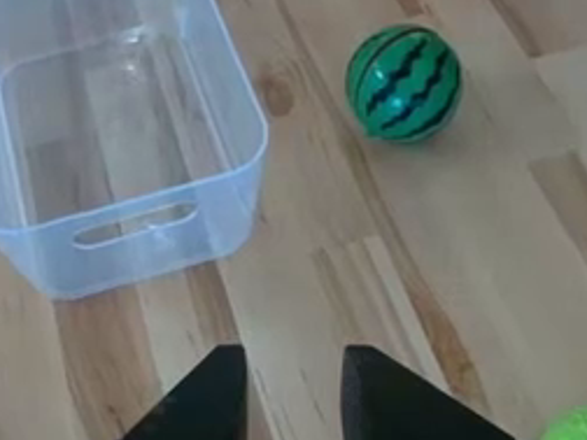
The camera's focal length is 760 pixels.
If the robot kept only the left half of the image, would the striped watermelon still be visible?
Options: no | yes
no
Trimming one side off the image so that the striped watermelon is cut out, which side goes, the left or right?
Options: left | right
right
